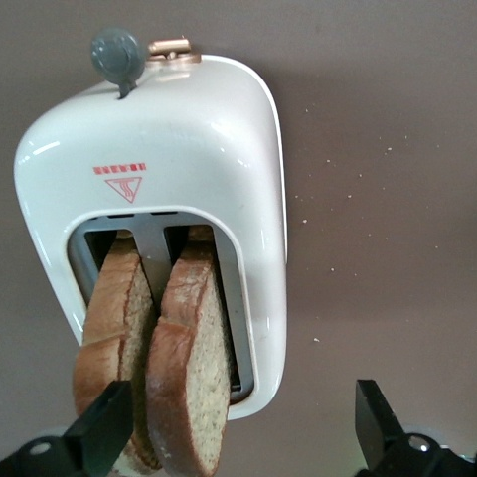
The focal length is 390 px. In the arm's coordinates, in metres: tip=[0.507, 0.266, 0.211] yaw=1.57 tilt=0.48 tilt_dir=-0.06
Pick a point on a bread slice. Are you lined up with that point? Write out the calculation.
Bread slice: pixel (188, 362)
Spot straight below the gripper: (252, 300)
Offset right in the image: about -0.025 m
Offset up in the image: about 0.010 m (measured parallel to the ground, though from here the point appears below the landing spot)
Image right, in the arm's axes = (cos(yaw), sin(yaw)) = (cos(1.57), sin(1.57)) = (0.001, 1.000)
Image up, in the arm's axes = (-sin(yaw), cos(yaw)) = (-1.000, 0.001)
Move = offset right * image right + offset up * image up = -0.025 * (0.001, 1.000) + 0.010 * (-1.000, 0.001) = (-0.010, -0.025) m
Goal = tip + move = (0.507, 0.266) + (-0.010, -0.025) = (0.497, 0.241) m
Distance to move = sqrt((-0.010)^2 + (-0.025)^2) = 0.027 m
Lined up (within 0.02 m)? 0.027 >= 0.02, so no
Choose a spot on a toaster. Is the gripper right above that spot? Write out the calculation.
Toaster: pixel (154, 159)
Spot straight below the gripper: (252, 300)
Offset right in the image: about -0.040 m
Offset up in the image: about 0.081 m
Image right, in the arm's axes = (cos(yaw), sin(yaw)) = (cos(1.57), sin(1.57)) = (0.001, 1.000)
Image up, in the arm's axes = (-sin(yaw), cos(yaw)) = (-1.000, 0.001)
Move = offset right * image right + offset up * image up = -0.040 * (0.001, 1.000) + 0.081 * (-1.000, 0.001) = (-0.081, -0.040) m
Goal = tip + move = (0.507, 0.266) + (-0.081, -0.040) = (0.426, 0.226) m
Distance to move = sqrt((-0.081)^2 + (-0.040)^2) = 0.090 m
Lined up (within 0.02 m)? 0.090 >= 0.02, so no
